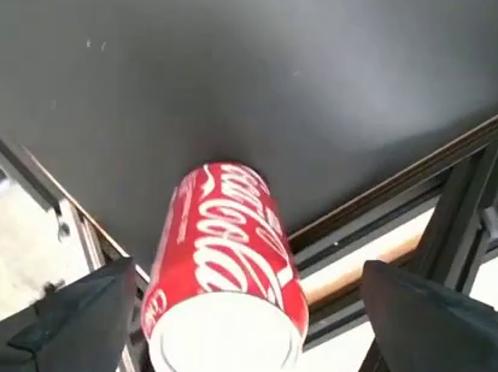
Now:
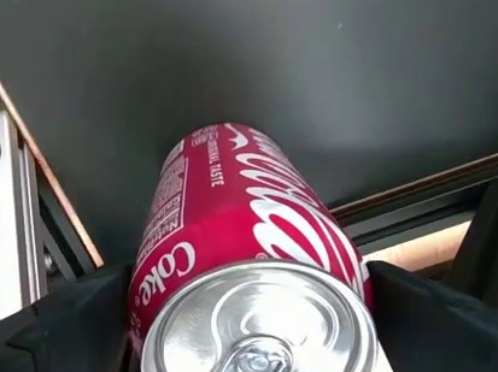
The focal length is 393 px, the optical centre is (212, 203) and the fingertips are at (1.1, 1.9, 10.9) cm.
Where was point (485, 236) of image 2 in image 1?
[441, 220]
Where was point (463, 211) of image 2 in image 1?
[439, 194]
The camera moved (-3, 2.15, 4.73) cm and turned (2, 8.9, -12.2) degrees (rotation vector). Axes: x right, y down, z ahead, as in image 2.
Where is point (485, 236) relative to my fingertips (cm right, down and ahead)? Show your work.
Match in image 1: (441, 220)
Lens distortion: small
With the camera's turn undone = (441, 220) rotated by (-2, -8.9, 12.2) degrees = (357, 271)
Parallax in x = 357 - 485 = -128 px
Pixels from centre = 357 - 212 = 145 px
Depth = (focal length * move right - pixels from centre * move ahead) / parallax = (393 * (-3) - 145 * 4.73) / (-128) = (-1179 - 685.85) / (-128) = -1864.85 / (-128) = 14.6 cm
Right of the camera ≈ 10.3 cm
Down from the camera ≈ 1.2 cm
From the fingertips = (right, down, depth) - fingertips = (10.3, 1.2, 14.6) - (1.1, 1.9, 10.9) = (9.2, -0.7, 3.7) cm
If I closed now, would that point be between the fingertips? no
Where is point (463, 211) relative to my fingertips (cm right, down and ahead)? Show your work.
Match in image 1: (439, 194)
Lens distortion: small
With the camera's turn undone = (439, 194) rotated by (-2, -8.9, 12.2) degrees = (360, 246)
Parallax in x = 360 - 463 = -103 px
Pixels from centre = 360 - 212 = 148 px
Depth = (focal length * move right - pixels from centre * move ahead) / parallax = (393 * (-3) - 148 * 4.73) / (-103) = (-1179 - 700.04) / (-103) = -1879.04 / (-103) = 18.2 cm
Right of the camera = (x - centre x) * depth / focal length = (463 - 212) * 18.2 / 393 = 11.6 cm
Down from the camera = (y - centre y) * depth / focal length = (211 - 203) * 18.2 / 393 = 0.4 cm
From the fingertips = (right, down, depth) - fingertips = (11.6, 0.4, 18.2) - (1.1, 1.9, 10.9) = (10.5, -1.5, 7.3) cm
If I closed now, would that point be between the fingertips? no
